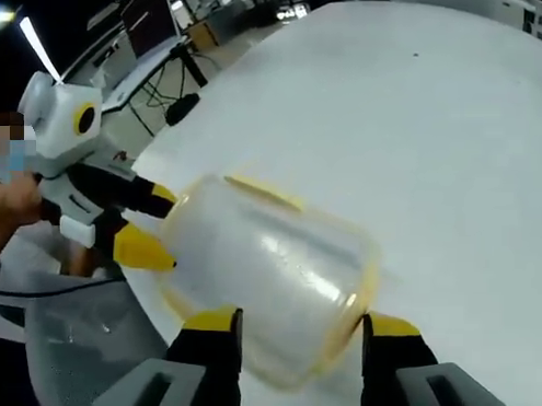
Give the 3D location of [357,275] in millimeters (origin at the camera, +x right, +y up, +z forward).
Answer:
(67, -56, 165)

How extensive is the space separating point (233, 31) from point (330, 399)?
17.186 ft

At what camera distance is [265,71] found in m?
0.45

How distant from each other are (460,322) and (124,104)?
67.6 centimetres

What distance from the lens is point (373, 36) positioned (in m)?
0.39

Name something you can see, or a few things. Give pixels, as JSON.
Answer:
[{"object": "container", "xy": [266, 273]}]

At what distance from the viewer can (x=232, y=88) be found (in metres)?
0.47

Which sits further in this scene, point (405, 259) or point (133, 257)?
point (405, 259)

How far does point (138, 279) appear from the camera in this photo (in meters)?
0.28

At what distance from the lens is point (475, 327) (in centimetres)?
10.6

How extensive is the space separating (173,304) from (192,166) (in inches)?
8.40

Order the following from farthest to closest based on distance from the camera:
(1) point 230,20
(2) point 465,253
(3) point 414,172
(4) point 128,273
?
1. (1) point 230,20
2. (4) point 128,273
3. (3) point 414,172
4. (2) point 465,253

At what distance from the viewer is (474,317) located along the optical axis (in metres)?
0.11

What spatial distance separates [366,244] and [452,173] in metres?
0.12

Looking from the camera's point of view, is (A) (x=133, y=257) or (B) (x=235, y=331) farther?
(A) (x=133, y=257)

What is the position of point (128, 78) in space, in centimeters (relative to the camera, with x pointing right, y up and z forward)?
(-47.1, 40.1, 56.5)

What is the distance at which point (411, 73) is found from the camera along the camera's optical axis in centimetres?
27.7

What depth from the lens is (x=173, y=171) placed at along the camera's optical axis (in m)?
0.38
